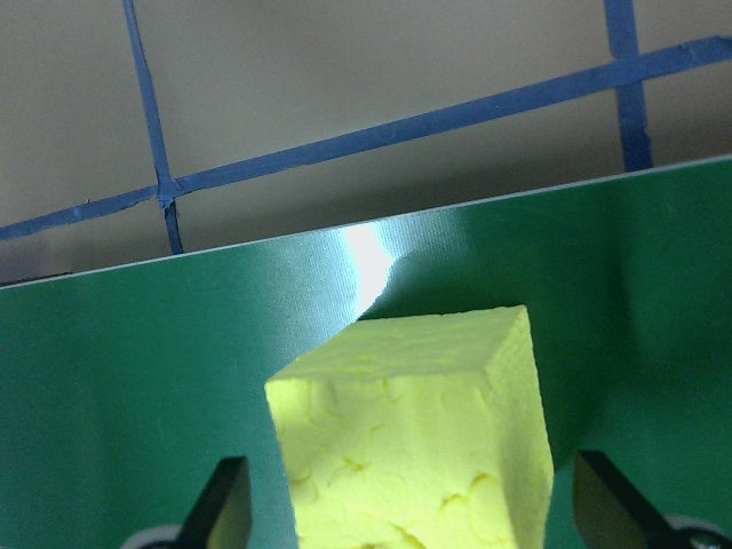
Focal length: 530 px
Estimate the distance between the camera and the block near (418, 447).

around 12.0 centimetres

Looking at this photo, what's the depth of the spot at (278, 31)?

around 26.4 centimetres

Which is at less depth: the spot at (444, 184) or the spot at (166, 21)?

the spot at (444, 184)

From the camera's point of view, is the spot at (326, 259) more than 24 centimetres away? Return a boolean.

false

